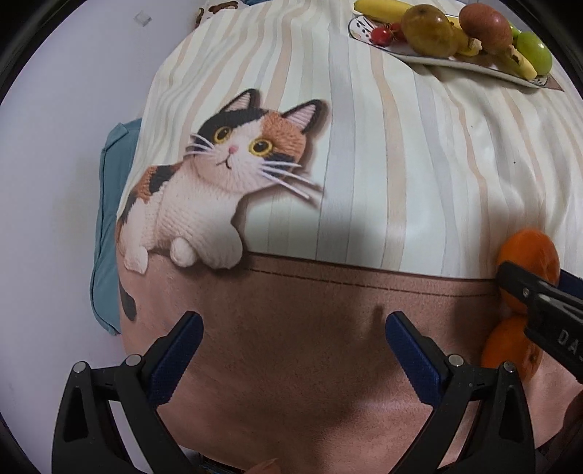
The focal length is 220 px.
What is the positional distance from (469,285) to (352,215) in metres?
0.101

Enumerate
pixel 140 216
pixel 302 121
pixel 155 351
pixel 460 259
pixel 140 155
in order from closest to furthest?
pixel 155 351 < pixel 460 259 < pixel 302 121 < pixel 140 216 < pixel 140 155

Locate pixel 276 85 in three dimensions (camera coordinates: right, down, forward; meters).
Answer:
(-0.014, -0.149, 0.175)

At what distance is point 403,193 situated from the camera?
5.44 inches

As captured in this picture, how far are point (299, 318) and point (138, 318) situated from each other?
17.1 centimetres

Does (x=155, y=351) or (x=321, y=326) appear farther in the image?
(x=321, y=326)

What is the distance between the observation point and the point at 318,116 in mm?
156

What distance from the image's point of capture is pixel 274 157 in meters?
0.152

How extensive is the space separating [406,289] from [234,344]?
0.123 metres

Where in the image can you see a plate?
(456, 62)

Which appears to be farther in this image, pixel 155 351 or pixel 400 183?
pixel 400 183

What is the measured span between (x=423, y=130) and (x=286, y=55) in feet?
0.532

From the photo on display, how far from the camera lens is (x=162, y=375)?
6.1 cm

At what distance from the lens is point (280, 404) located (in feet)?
0.447

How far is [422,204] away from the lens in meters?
0.136

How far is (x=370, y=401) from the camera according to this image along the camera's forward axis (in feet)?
0.415

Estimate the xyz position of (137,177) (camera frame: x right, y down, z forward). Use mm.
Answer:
(-197, -86, 232)

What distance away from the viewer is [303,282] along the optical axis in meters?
0.141

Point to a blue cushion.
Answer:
[106,219]
